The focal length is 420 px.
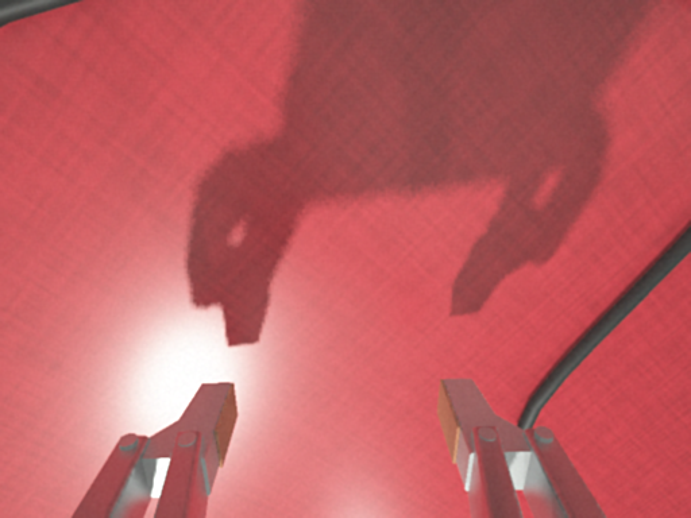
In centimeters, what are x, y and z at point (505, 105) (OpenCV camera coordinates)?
(5.0, -4.8, 13.2)

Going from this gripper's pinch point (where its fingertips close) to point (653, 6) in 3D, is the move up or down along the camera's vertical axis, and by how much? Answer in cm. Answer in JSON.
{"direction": "up", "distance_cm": 12.1}

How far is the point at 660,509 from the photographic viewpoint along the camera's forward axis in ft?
0.727

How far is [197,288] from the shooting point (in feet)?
0.466

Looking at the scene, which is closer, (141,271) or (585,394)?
(141,271)

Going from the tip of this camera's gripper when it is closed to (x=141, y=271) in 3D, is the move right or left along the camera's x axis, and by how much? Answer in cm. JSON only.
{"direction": "left", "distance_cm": 6.4}

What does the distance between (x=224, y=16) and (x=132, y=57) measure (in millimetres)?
27

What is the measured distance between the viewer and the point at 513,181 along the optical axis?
0.142 meters

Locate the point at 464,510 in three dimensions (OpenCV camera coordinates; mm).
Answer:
(57, 120, 202)

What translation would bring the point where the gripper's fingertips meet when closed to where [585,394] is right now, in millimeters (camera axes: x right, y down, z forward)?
(106, 13, 45)

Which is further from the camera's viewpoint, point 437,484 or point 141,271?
point 437,484

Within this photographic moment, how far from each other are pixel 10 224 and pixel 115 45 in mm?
62

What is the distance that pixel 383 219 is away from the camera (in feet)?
0.463

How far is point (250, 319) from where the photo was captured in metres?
0.149

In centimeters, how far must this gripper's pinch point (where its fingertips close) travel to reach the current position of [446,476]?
8.9

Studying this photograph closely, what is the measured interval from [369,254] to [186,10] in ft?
0.288

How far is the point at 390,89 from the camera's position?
4.96 inches

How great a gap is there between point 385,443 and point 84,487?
0.121 m

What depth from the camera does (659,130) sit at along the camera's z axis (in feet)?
0.465

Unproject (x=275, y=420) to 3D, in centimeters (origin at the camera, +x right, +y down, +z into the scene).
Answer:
(-2.7, 6.4, 16.7)

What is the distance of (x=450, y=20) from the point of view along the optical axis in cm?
12.1

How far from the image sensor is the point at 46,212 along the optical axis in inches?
4.99

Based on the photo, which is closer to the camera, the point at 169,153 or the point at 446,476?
the point at 169,153

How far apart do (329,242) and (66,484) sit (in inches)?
5.61

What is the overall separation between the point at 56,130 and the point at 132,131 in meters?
0.020
